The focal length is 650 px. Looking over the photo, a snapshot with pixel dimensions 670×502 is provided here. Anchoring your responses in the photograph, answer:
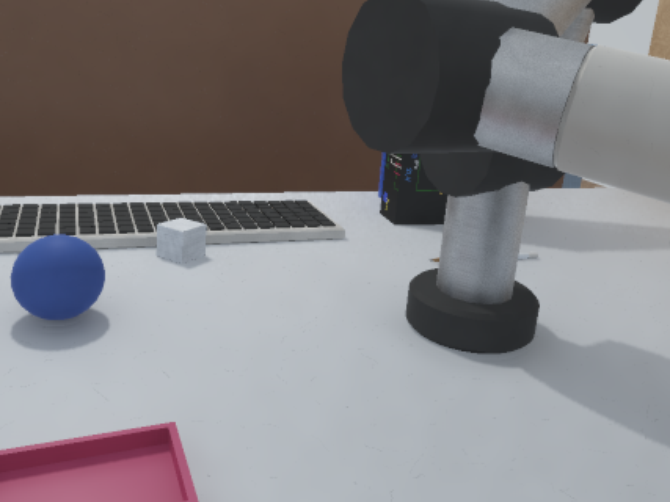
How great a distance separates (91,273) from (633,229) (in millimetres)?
763

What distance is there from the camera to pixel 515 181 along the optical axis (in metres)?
0.499

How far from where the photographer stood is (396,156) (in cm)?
84.5

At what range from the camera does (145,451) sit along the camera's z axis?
37.7 cm

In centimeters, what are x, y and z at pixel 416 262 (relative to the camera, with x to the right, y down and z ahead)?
(9.2, 1.3, 72.3)

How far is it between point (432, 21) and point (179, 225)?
43.0 cm

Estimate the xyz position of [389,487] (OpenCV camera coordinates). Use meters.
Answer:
(0.031, 0.130, 0.366)

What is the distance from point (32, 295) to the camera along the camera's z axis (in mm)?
492

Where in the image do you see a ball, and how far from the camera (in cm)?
(57, 276), 49.1 cm

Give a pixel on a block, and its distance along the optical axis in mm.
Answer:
(181,240), 655 mm

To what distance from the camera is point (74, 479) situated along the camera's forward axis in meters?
0.352

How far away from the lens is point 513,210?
510 mm

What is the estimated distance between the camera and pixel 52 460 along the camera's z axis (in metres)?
0.362

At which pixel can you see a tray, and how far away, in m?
[65,499], 0.337 m

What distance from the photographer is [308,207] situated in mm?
841

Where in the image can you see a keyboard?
(115, 225)
